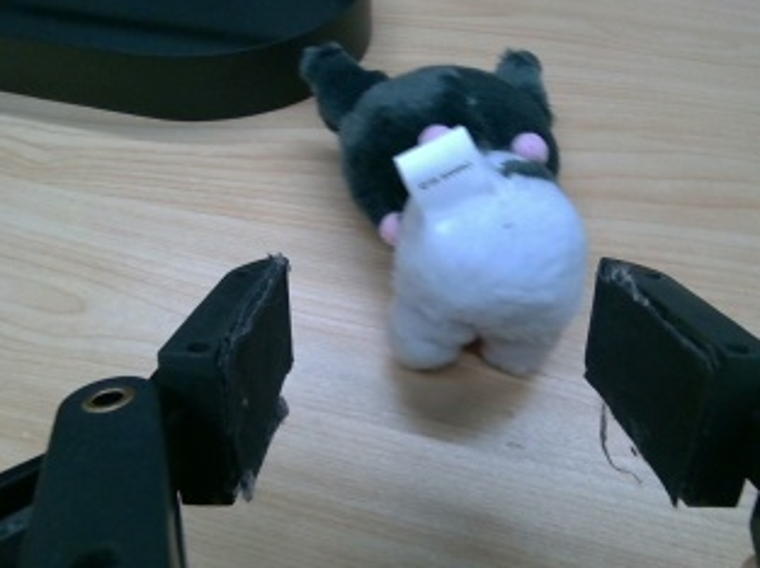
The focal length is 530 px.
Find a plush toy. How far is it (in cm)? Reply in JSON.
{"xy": [486, 231], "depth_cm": 11.9}
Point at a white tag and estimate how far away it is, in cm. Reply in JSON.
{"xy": [445, 173], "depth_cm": 12.0}
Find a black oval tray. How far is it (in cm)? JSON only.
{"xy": [110, 32], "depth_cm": 26.2}
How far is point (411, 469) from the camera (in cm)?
13.7
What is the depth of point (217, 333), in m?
0.073
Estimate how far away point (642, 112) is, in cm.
23.5
